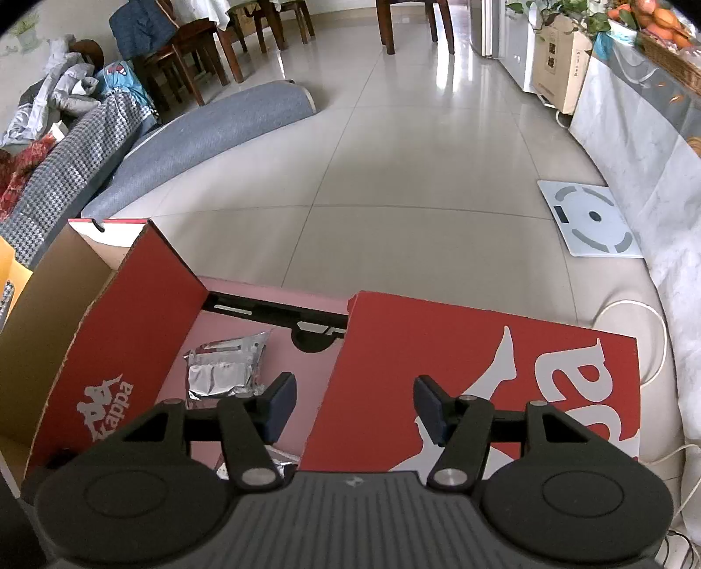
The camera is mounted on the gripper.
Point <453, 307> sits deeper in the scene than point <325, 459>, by 4.2 cm.
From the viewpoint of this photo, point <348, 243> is 71.0 cm away.
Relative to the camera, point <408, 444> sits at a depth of 19.2 cm.
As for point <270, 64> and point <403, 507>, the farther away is point <270, 64>.
